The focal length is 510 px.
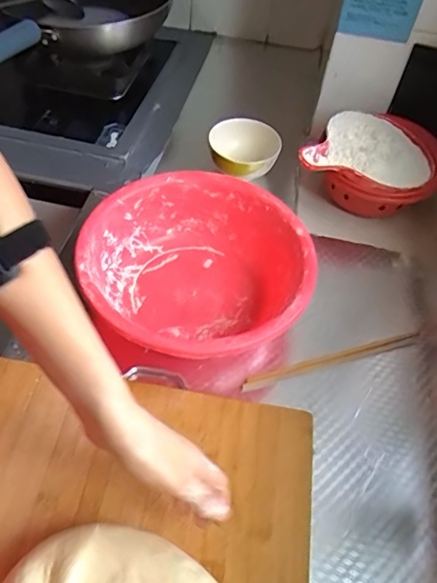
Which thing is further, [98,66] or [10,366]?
[98,66]

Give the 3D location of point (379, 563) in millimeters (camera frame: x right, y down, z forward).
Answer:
(150, 253, 489)

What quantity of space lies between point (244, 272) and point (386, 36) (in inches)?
17.51

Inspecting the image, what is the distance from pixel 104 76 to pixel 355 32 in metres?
0.446

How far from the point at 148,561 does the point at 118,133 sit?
0.663m

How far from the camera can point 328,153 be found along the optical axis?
0.732 metres

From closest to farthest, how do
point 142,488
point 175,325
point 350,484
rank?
point 142,488
point 350,484
point 175,325

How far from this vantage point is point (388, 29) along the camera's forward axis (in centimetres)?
76.1

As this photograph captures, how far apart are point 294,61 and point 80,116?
53.6 centimetres

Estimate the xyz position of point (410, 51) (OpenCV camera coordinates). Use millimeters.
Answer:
(295, -369, 776)

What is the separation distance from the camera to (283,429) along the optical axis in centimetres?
53.0

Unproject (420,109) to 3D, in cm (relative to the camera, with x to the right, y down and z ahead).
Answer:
(34.9, -31.5, 87.9)

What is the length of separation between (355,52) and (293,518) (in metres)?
0.694

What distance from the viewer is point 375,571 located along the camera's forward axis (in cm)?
48.5

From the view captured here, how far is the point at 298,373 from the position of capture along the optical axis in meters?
0.611

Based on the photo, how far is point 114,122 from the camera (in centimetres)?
85.4

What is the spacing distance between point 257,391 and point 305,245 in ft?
0.580

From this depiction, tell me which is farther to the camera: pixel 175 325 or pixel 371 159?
pixel 371 159

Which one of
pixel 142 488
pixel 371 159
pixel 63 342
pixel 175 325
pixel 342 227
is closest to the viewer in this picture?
pixel 63 342

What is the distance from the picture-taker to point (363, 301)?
2.279ft

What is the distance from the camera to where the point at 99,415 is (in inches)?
12.98

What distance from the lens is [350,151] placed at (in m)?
0.731
